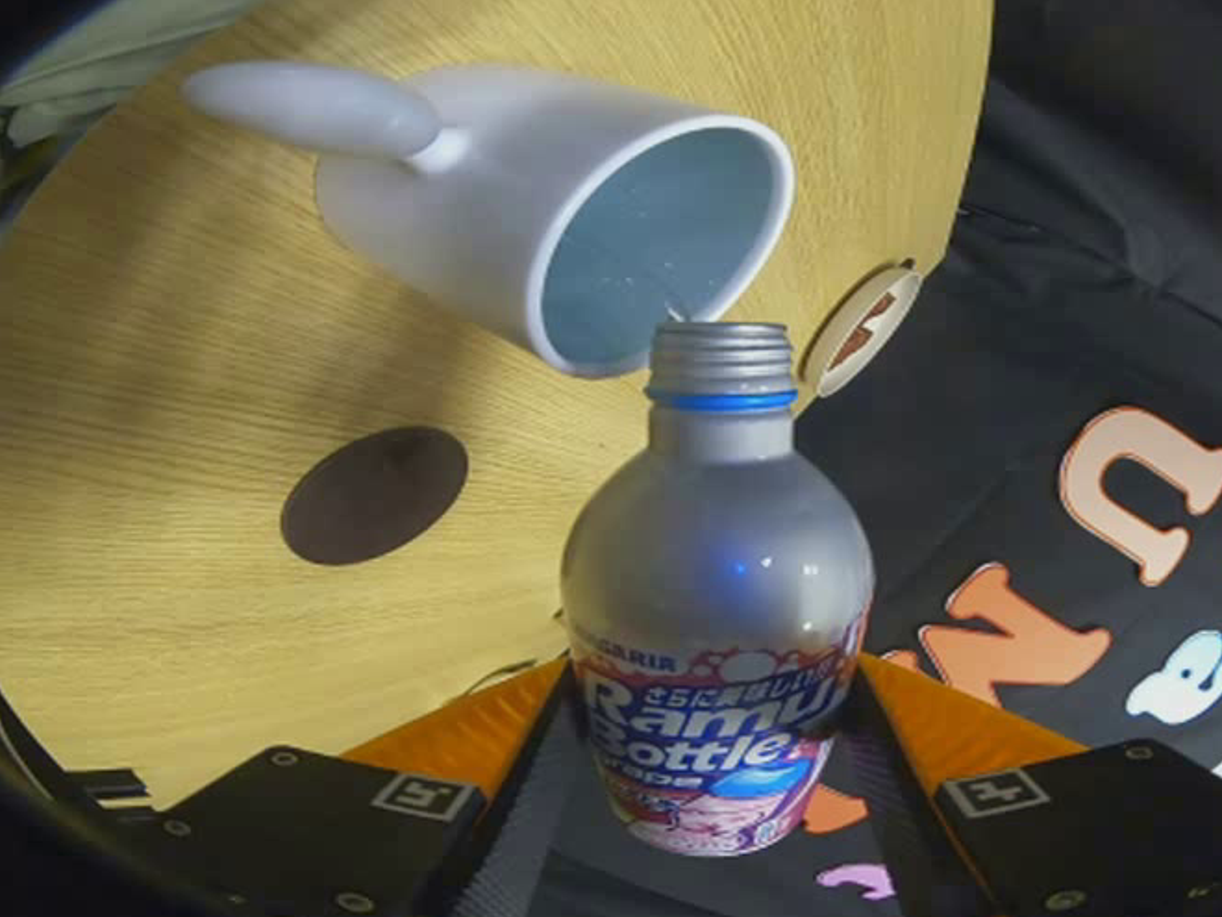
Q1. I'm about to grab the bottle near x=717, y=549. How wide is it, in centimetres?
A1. 6.0 centimetres

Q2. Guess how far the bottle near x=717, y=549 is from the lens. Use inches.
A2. 4.0 inches

